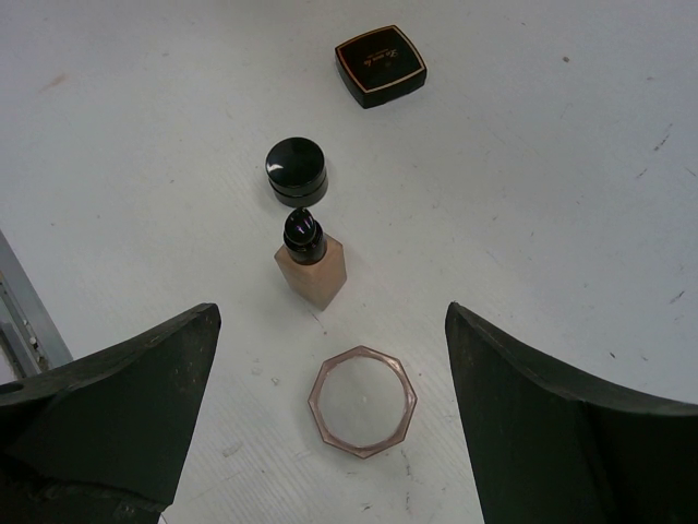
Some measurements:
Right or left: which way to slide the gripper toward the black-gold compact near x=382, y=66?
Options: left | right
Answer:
right
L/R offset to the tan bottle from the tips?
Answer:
Left 1.7 cm
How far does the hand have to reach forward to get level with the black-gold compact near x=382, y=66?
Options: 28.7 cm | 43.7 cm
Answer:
28.7 cm
